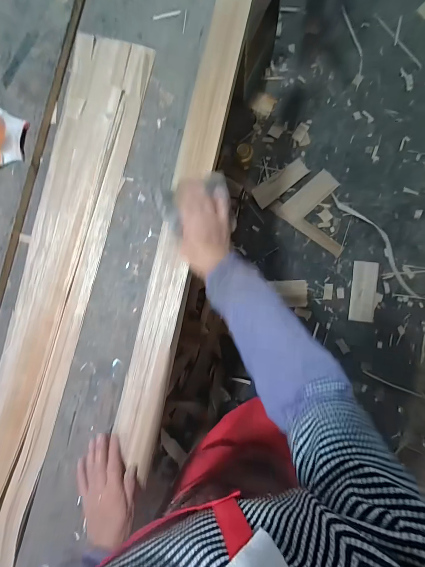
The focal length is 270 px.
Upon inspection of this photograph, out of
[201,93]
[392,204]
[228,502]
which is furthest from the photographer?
[392,204]

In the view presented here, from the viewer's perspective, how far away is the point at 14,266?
0.54m

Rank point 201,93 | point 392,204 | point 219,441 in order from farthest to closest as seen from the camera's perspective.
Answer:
point 392,204 → point 219,441 → point 201,93

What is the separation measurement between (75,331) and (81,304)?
0.05 meters

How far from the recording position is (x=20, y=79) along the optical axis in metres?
0.55

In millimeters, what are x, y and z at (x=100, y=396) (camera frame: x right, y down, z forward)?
(-215, 219, 502)

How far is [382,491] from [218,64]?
2.042 ft

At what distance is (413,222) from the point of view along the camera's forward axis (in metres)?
1.34

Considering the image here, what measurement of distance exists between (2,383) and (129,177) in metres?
0.48

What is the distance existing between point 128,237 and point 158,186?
112mm

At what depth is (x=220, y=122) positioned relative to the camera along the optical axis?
1.588 feet

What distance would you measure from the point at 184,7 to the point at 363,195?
1133 millimetres

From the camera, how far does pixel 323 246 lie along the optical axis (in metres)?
1.32

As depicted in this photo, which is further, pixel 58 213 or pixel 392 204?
pixel 392 204

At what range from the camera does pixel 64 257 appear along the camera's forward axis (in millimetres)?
518

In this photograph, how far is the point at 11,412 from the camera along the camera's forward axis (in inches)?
20.18

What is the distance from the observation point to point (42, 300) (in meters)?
0.52

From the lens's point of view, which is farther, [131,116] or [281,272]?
[281,272]

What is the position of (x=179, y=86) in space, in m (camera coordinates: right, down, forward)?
(-0.062, -0.368, 0.532)

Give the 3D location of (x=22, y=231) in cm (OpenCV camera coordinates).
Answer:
(-37.8, -10.0, 54.3)

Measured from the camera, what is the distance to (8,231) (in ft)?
1.72

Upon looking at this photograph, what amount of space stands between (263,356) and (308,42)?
75.16 inches

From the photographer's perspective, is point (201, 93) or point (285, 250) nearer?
point (201, 93)
